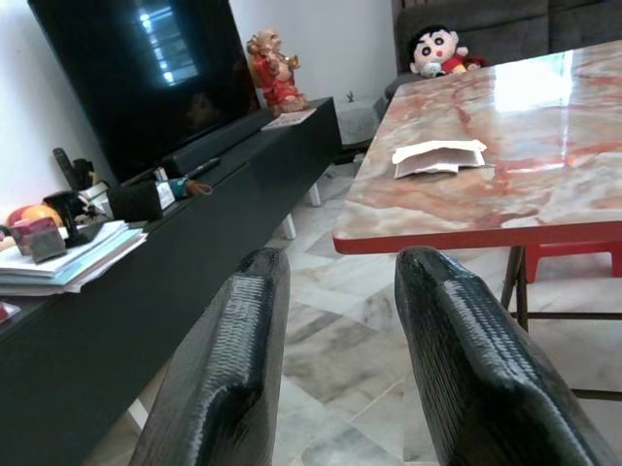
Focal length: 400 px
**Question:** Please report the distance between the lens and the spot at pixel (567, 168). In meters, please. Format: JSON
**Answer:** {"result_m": 0.403}

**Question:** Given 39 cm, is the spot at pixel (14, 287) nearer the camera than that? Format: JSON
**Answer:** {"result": false}

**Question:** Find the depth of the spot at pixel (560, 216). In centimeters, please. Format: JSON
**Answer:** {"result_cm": 32.8}

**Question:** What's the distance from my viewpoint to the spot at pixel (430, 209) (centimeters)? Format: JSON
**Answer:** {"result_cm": 39.6}

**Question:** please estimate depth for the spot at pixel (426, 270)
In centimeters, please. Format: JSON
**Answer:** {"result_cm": 8.2}

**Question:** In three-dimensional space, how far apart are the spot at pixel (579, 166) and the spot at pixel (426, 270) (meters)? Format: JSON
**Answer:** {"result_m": 0.408}

